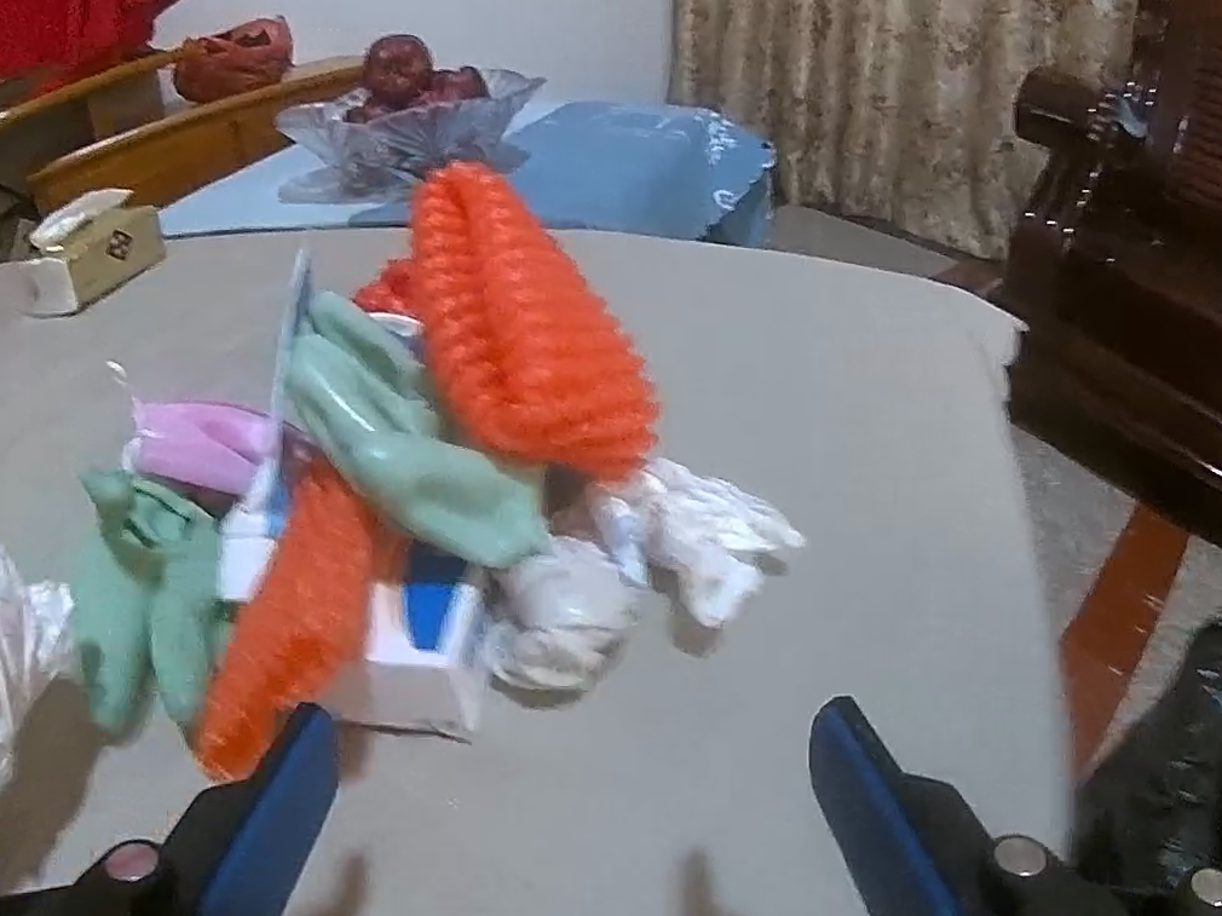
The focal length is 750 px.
distance from camera to the white tissue near <570, 600>?
[a] 28.9 centimetres
[b] 20.2 centimetres
Answer: b
What's the minimum gripper opening that fits around the white tissue near <570, 600>?
[a] 8.7 centimetres
[b] 3.6 centimetres
[c] 13.6 centimetres
[d] 5.6 centimetres
Answer: b
